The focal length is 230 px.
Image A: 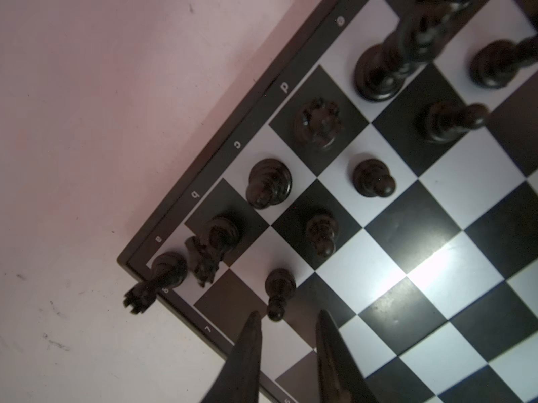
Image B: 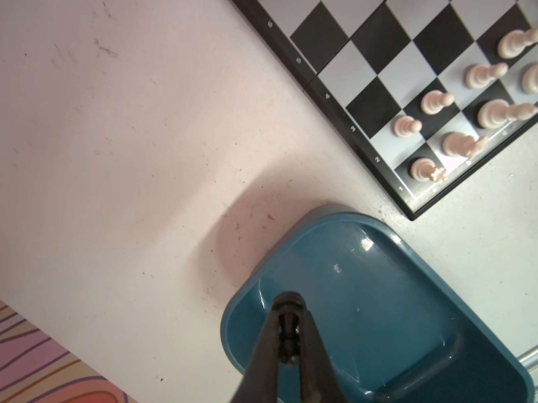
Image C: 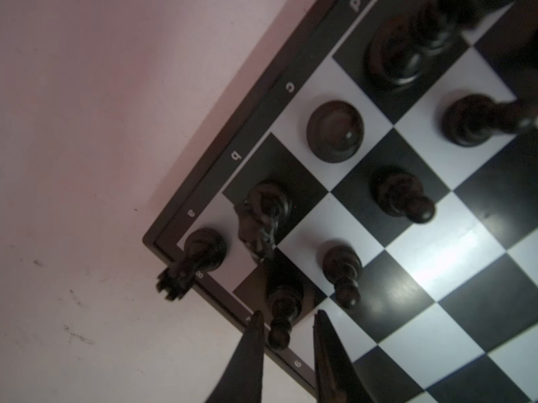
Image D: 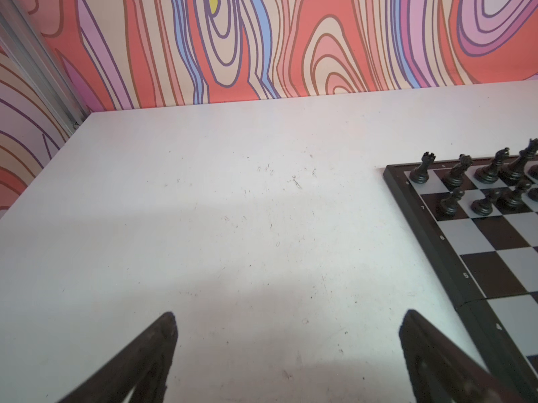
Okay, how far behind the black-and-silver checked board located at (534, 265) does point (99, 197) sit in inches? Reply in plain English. About 4.3 in.
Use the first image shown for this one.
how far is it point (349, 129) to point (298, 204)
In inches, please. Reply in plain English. Somewhere around 1.5 in.
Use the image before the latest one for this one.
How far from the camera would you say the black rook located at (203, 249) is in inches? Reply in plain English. 3.7 in, roughly.
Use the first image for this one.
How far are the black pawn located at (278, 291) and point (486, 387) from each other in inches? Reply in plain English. 4.9 in or so.
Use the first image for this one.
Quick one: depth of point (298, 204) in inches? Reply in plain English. 4.2 in from the camera.
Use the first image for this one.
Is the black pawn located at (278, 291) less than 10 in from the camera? Yes.
